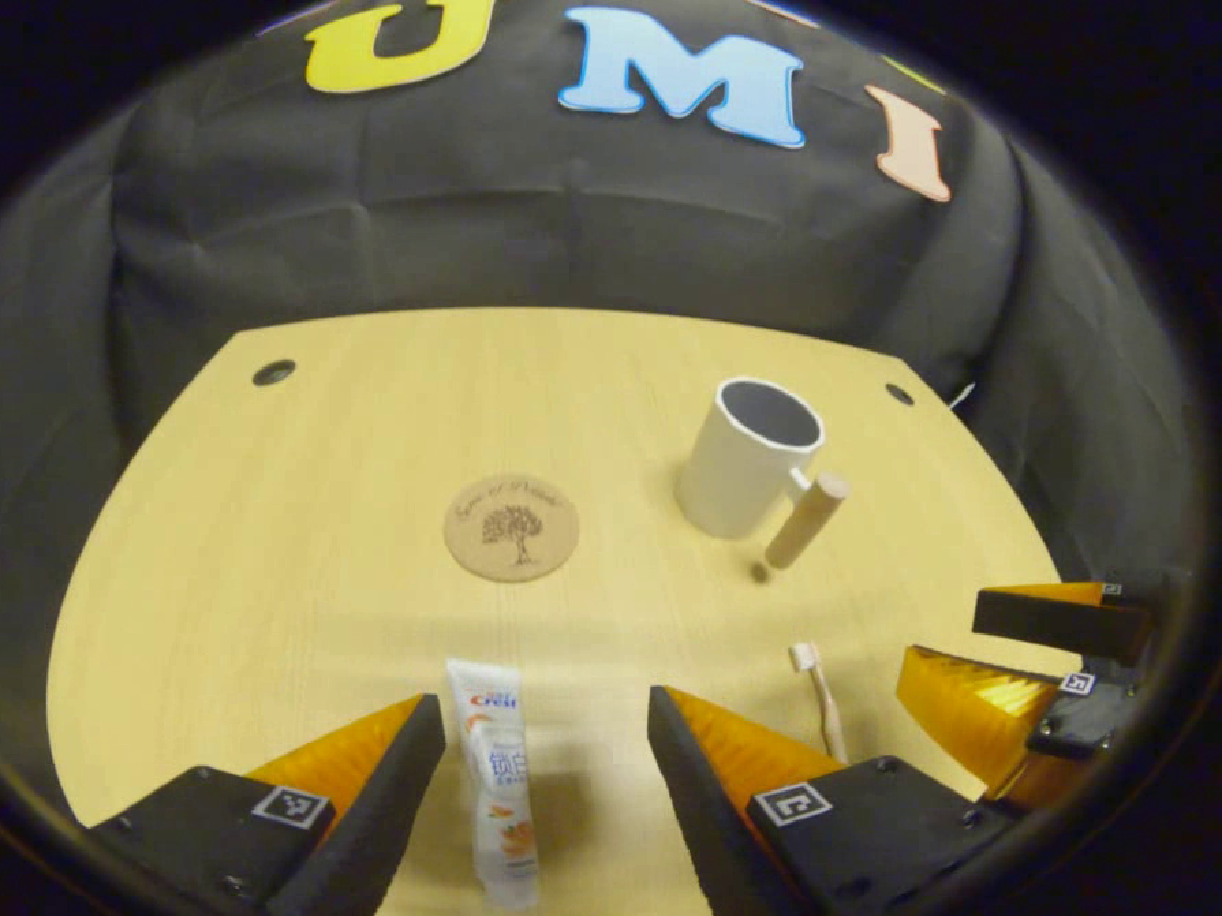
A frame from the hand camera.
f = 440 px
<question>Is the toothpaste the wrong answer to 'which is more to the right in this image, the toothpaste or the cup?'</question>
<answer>yes</answer>
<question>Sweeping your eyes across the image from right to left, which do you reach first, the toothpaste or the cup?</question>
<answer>the cup</answer>
